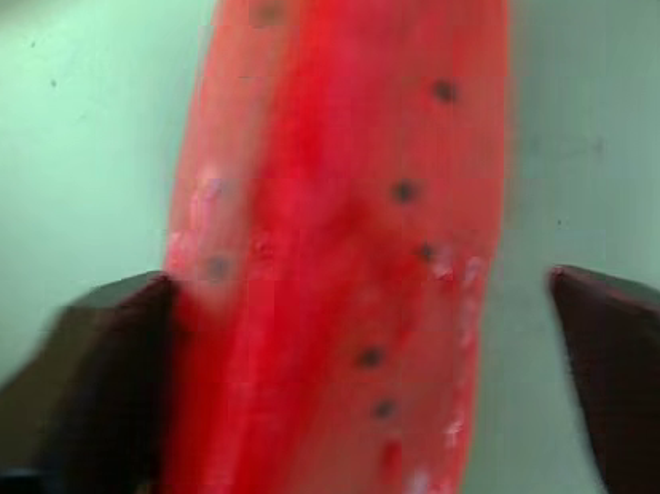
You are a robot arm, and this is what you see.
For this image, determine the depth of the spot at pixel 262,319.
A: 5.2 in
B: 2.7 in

B: 2.7 in

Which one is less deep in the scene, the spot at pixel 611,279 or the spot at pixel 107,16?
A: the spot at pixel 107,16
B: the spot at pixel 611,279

B: the spot at pixel 611,279

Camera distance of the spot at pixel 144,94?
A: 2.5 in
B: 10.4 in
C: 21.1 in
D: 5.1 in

D: 5.1 in

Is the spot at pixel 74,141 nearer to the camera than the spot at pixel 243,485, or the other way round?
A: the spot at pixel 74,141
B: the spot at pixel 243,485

B: the spot at pixel 243,485

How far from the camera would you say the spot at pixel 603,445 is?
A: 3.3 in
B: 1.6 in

A: 3.3 in

